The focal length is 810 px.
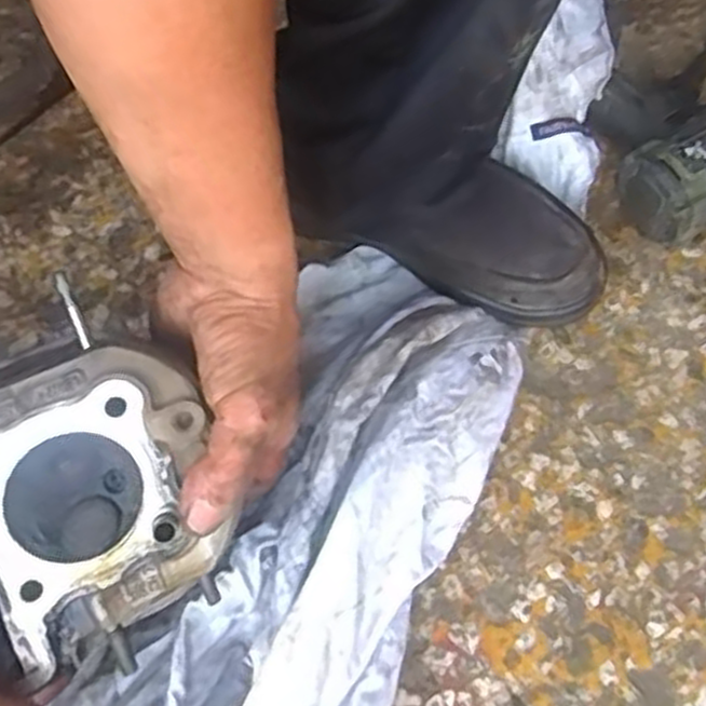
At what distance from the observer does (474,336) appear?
0.490m

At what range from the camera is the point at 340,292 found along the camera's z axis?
54.5 cm

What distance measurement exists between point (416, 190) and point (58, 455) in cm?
21.8

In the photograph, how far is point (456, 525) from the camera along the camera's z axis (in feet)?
1.489

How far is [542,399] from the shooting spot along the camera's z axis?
496 mm

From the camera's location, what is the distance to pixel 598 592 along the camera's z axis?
17.54 inches

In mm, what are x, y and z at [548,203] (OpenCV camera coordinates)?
(128, -97, 510)

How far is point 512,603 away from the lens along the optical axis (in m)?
0.451

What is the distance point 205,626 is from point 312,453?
0.095 meters

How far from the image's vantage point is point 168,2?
27.7 cm

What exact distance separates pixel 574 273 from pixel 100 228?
1.077ft

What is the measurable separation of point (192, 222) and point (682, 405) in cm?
31.1

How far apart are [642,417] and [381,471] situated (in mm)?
166

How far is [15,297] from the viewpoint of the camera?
22.48 inches

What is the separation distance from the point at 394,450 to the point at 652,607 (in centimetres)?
16.1

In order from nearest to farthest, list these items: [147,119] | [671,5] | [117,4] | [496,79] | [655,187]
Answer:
[117,4] < [147,119] < [496,79] < [655,187] < [671,5]

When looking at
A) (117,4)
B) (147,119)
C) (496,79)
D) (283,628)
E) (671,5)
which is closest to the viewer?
(117,4)

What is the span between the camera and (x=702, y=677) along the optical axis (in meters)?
0.422

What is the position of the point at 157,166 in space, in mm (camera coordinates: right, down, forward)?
(-77, -76, 332)

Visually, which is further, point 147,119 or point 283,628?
point 283,628

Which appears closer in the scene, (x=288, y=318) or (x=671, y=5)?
(x=288, y=318)

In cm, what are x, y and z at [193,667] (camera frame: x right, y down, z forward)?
(-7.3, 14.9, 43.7)

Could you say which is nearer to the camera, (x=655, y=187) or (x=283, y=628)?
(x=283, y=628)
